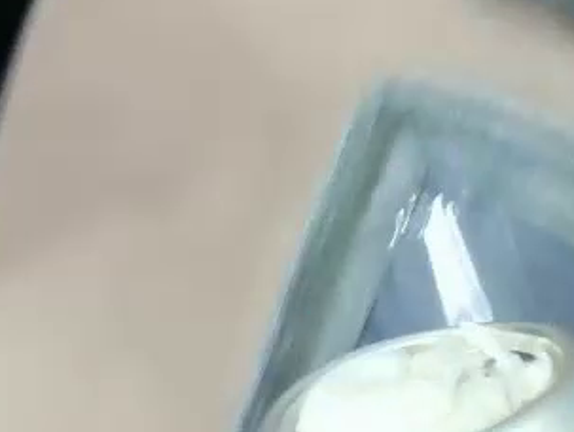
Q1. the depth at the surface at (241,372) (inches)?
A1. roughly 17.8 inches

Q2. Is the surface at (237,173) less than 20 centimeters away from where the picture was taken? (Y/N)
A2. N

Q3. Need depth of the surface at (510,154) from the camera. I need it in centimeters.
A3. roughly 36.5 centimeters

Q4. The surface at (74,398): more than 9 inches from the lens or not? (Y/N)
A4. Y

